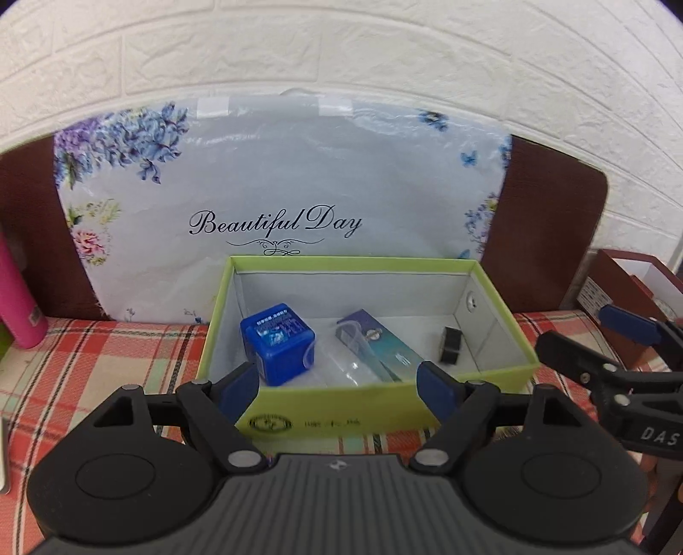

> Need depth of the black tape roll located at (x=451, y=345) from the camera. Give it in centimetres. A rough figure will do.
32 cm
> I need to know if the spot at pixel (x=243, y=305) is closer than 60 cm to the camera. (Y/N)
Y
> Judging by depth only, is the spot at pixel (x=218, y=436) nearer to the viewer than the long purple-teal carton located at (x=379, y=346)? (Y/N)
Y
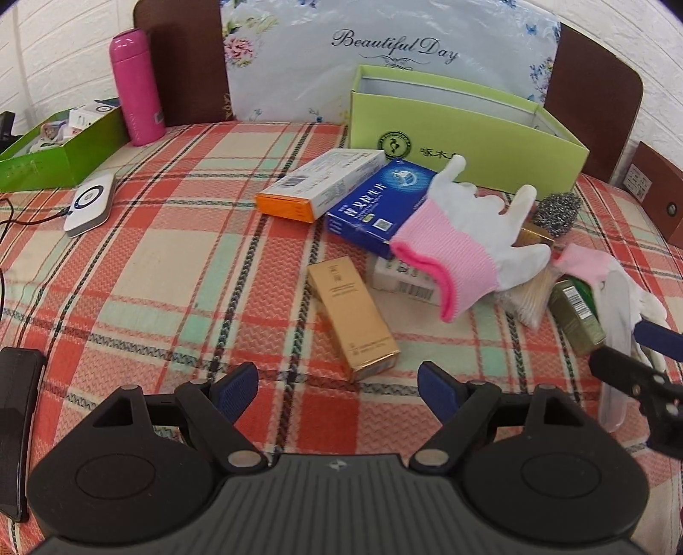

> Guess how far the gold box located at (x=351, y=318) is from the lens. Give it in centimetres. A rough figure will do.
19 cm
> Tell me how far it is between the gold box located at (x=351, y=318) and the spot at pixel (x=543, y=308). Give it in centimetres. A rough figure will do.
15 cm
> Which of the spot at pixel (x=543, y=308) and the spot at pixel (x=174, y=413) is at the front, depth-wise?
the spot at pixel (x=174, y=413)
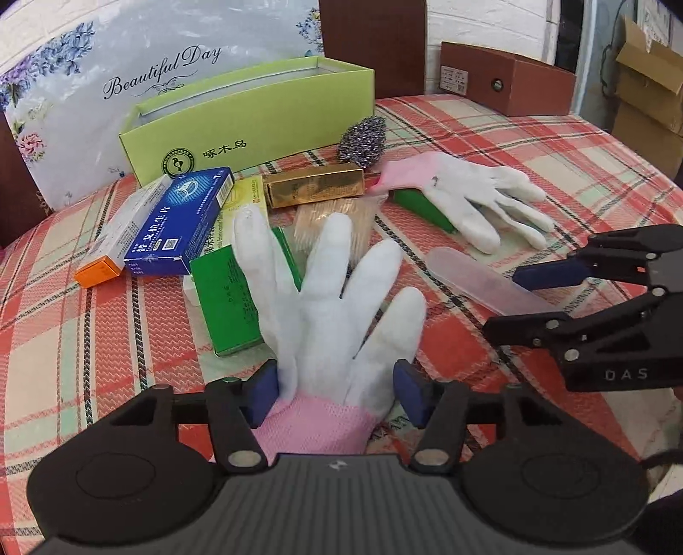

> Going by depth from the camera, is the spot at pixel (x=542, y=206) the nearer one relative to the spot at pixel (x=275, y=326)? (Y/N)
N
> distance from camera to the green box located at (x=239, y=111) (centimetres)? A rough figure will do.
27 cm
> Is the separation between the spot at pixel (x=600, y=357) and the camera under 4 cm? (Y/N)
N
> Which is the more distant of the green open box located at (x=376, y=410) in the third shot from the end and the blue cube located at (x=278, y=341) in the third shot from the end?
the blue cube
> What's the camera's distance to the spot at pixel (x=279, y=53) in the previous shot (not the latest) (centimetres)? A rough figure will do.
35 cm
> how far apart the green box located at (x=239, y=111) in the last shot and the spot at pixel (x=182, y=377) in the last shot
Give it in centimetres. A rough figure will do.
25 cm
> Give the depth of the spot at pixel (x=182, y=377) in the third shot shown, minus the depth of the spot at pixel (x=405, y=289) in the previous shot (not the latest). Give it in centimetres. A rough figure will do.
-5 cm
